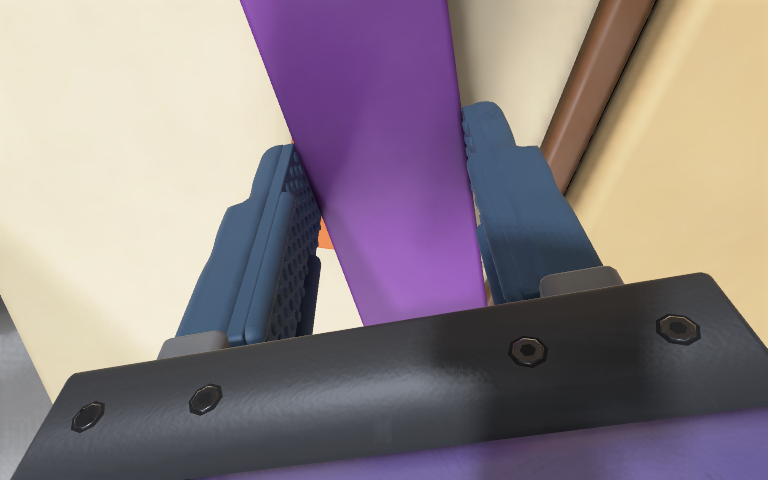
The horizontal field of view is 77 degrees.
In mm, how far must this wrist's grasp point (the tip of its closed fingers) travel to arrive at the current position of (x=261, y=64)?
107

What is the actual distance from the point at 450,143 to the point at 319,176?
4.1 cm

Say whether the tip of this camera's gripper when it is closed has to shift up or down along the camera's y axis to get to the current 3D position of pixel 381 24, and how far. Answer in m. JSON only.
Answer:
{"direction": "up", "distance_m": 0.031}

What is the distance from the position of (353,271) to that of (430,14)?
0.089m

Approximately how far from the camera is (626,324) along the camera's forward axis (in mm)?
61

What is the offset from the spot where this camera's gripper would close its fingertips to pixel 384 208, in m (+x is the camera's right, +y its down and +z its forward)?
(-0.001, 0.013, 0.006)

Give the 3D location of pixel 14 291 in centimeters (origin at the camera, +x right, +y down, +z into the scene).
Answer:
(-23.8, 3.3, 31.4)

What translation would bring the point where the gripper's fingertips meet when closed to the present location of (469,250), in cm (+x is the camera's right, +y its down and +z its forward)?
(2.9, 2.7, 1.8)

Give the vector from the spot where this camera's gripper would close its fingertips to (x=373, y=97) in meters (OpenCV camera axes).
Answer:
(-0.004, -0.016, -0.017)

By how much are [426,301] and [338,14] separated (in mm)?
106

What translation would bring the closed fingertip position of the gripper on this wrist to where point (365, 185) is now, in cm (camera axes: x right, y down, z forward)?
(-0.7, 0.7, 0.1)

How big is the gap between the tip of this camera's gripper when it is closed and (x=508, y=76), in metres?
0.108

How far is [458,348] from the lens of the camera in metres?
0.063

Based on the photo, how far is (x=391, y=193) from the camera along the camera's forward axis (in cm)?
15.4

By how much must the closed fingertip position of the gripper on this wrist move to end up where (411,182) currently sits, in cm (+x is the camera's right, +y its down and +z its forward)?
(0.8, 0.6, 0.0)

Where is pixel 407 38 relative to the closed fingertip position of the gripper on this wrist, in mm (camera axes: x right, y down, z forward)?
(5, -28, -27)

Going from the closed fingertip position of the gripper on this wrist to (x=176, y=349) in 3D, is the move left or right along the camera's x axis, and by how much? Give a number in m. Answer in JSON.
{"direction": "left", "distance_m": 0.038}

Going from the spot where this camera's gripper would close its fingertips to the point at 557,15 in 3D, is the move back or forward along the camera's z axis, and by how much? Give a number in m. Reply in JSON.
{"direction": "forward", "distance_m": 0.058}

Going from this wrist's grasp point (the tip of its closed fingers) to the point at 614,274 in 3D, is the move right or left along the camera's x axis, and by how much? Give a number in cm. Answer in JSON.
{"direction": "right", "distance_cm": 3.6}

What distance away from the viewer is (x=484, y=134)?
0.408ft
